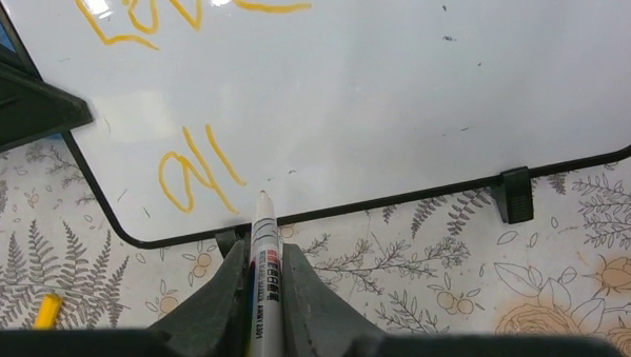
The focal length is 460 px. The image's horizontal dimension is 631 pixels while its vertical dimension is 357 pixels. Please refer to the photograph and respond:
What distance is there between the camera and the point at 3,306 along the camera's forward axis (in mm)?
306

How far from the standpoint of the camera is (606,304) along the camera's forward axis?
24.4 cm

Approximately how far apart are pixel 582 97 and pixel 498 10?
61 millimetres

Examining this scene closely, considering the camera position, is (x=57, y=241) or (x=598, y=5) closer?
(x=598, y=5)

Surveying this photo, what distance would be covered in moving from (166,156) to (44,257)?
153mm

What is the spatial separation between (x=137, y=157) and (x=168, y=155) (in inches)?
0.73

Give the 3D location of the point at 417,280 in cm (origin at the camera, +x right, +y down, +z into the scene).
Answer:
(5.8, 5.9, 26.5)

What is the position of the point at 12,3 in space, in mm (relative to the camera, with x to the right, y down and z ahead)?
(-147, -85, 210)

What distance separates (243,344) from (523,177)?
192mm

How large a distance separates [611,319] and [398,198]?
121 millimetres

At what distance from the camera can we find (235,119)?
0.24m

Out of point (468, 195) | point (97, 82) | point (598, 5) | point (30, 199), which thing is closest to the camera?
point (598, 5)

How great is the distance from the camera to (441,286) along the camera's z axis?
0.26 m

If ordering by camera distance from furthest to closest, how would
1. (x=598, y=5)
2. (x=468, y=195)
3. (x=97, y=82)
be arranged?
(x=468, y=195), (x=97, y=82), (x=598, y=5)

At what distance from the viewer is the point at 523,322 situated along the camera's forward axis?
247 millimetres

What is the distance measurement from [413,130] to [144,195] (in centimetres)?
15.6

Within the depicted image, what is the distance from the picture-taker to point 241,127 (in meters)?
0.24

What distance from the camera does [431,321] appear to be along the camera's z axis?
0.835ft

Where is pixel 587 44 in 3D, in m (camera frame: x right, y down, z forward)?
(0.120, -0.059, 0.216)

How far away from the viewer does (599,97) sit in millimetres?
228

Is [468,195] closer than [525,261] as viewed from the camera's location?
No

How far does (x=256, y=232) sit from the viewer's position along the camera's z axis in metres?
0.16

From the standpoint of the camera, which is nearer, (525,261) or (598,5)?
(598,5)
